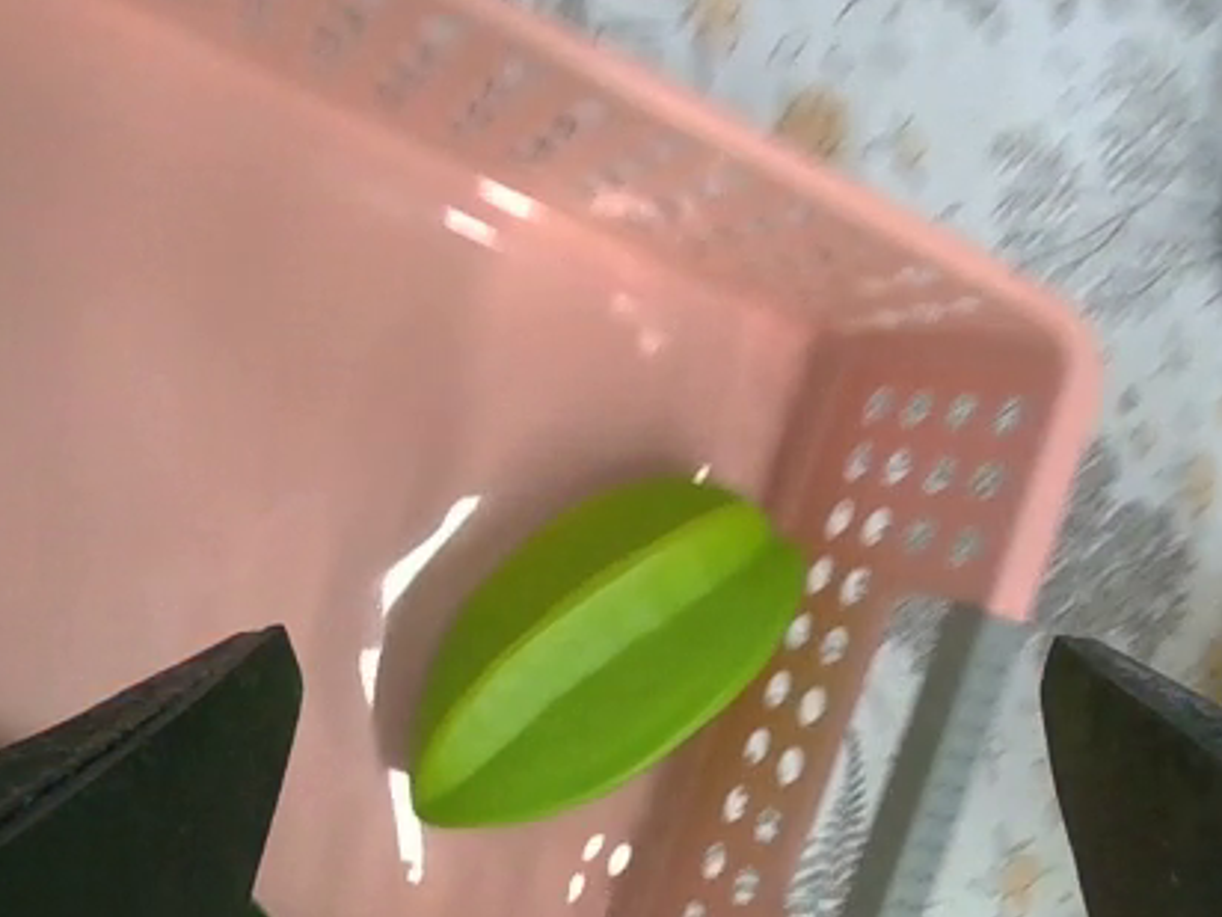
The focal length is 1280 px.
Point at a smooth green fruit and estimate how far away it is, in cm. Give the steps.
Position in the image: (618, 630)
Edge pixels: (414, 794), (764, 514)
Size in the image = √((764 − 414)² + (794 − 514)²) = 448 px
Physical size ≈ 9.5 cm
Depth = focal length × physical size / size in the image = 1280 × 9.5 / 448 = 27.1 cm
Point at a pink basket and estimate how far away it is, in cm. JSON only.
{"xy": [60, 253], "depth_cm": 25.8}
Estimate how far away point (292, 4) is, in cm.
22.9
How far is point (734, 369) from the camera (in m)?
0.320
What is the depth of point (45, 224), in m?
0.257
